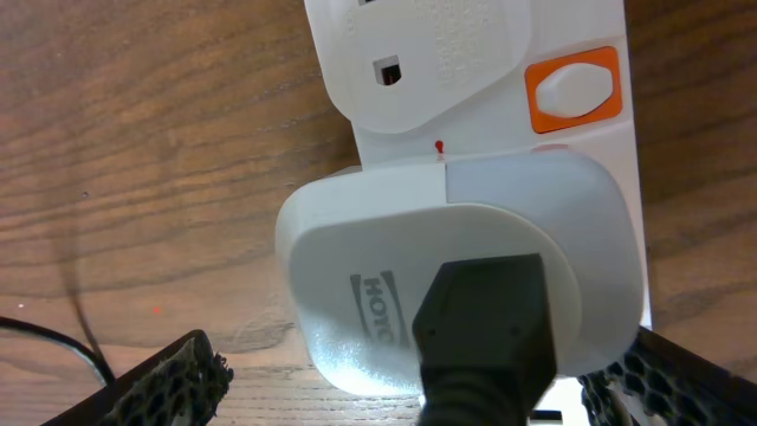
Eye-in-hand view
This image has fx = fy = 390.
- gripper tip distance to the white adaptor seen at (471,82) (inches): 2.7
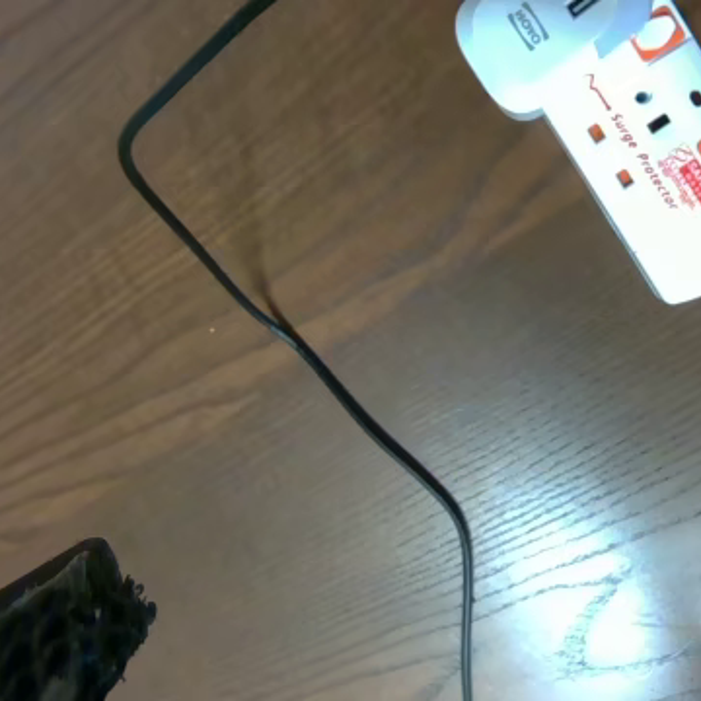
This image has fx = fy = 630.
- gripper tip distance to the white adaptor seen at (563,69) (inches): 7.9
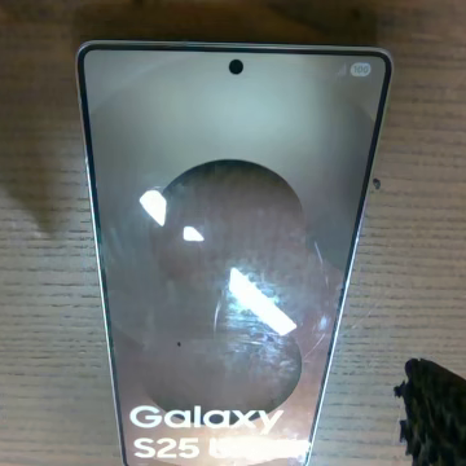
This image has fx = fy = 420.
- gripper tip distance to the phone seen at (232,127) (inches): 2.5
